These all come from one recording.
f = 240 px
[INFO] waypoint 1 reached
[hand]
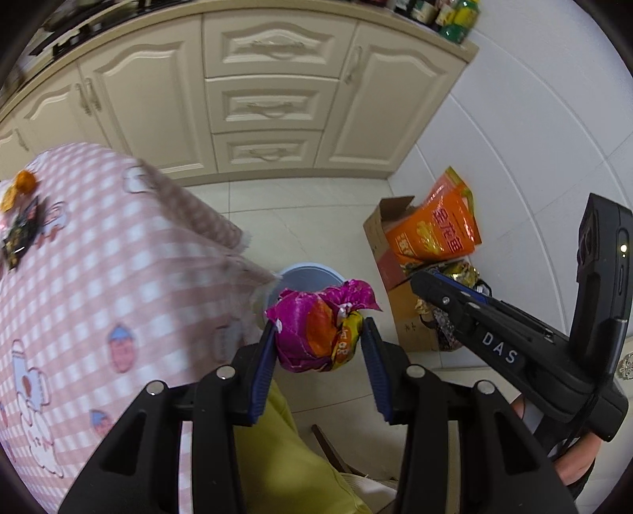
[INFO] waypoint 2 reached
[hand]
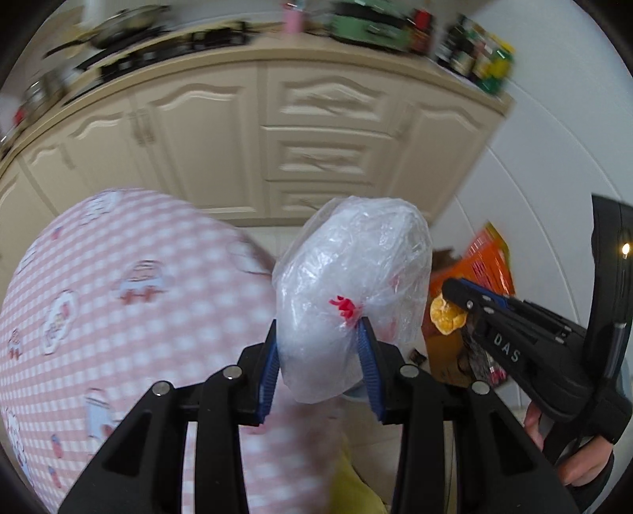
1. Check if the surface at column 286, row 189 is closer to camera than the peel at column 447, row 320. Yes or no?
no
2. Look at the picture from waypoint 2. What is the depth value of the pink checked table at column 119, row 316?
~6.8in
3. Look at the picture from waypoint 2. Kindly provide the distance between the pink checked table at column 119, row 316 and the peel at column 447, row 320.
~11.9in
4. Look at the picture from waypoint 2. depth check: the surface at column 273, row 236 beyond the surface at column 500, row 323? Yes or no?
yes
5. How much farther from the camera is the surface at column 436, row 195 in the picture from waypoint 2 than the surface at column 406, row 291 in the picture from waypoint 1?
6.1in
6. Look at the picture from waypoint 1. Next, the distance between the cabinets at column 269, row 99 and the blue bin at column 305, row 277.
~22.4in
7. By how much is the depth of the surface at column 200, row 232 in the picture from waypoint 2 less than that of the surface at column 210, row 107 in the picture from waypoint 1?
14.3in
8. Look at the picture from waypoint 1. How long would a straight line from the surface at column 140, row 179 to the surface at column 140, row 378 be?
~6.3in
